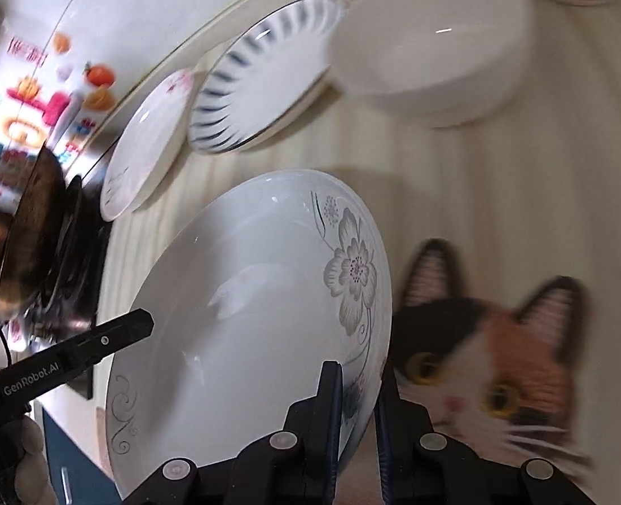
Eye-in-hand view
Which is further into the scene, the grey-flower plate seen at (251, 319) or the point at (287, 39)? Answer: the point at (287, 39)
Is it the point at (310, 8) or the point at (420, 176) that's farther from the camera? Answer: the point at (310, 8)
How much distance separates the camera from the point at (225, 399)? I need it in inches. Round it. Answer: approx. 7 in
Give me the direct distance from the grey-flower plate seen at (251, 319) to the point at (421, 205). I need it in inches. Round it. Answer: approx. 4 in
Is the point at (421, 205) at less than 5.1 in from the camera? Yes or no? Answer: no
Measure the straight-line distance from the point at (287, 39) to the point at (566, 122). I need it in inches. Round it. Answer: approx. 11 in
What's the distance from my viewpoint to the point at (127, 262)? I need it in inches. Round it. Answer: approx. 14 in
Depth estimate for the point at (566, 122), please. I need it in inches. Round it. Answer: approx. 5 in
